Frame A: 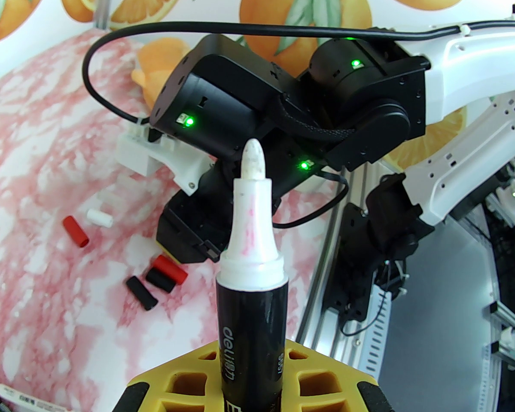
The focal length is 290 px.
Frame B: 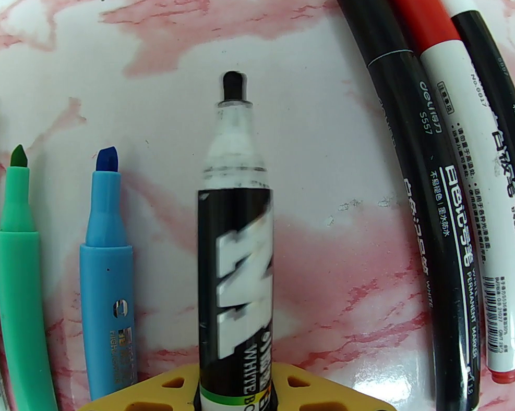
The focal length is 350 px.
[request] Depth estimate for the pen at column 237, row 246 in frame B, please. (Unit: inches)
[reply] 2.4
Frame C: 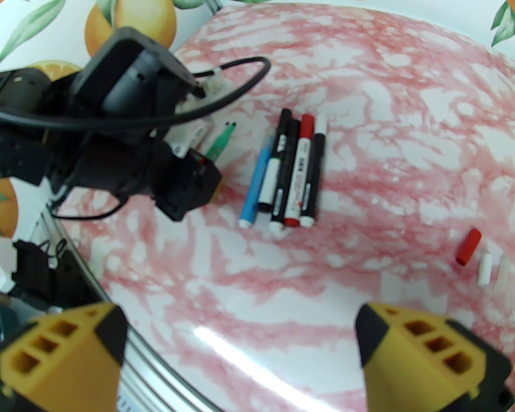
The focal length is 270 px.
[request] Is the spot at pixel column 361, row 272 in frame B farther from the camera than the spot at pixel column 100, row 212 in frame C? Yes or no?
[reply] no
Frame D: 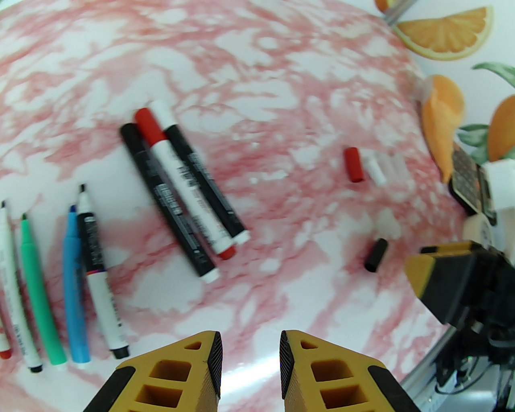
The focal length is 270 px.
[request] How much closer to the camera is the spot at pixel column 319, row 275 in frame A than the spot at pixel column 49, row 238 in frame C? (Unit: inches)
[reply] 3.8
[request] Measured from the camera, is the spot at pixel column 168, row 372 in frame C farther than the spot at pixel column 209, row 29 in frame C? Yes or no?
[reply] no
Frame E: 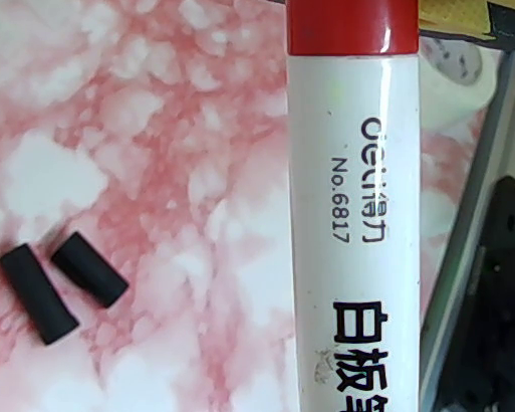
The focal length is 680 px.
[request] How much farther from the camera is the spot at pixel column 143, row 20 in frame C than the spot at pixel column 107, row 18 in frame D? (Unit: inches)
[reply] 12.1
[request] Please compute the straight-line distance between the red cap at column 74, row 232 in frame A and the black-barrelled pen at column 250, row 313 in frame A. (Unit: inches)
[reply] 11.6
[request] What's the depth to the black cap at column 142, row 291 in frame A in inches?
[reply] 10.6
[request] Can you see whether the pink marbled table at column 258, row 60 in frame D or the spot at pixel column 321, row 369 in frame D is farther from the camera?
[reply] pink marbled table at column 258, row 60 in frame D
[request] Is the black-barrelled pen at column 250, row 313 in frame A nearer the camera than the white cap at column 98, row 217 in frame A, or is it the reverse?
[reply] black-barrelled pen
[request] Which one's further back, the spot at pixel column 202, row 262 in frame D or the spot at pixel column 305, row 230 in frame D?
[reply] spot at pixel column 305, row 230 in frame D
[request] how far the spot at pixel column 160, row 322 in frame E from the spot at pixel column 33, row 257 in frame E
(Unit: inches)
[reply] 2.5
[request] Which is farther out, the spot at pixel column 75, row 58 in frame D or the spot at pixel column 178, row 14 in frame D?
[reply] spot at pixel column 178, row 14 in frame D
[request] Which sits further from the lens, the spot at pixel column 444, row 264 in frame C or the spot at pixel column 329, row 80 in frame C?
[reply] spot at pixel column 329, row 80 in frame C
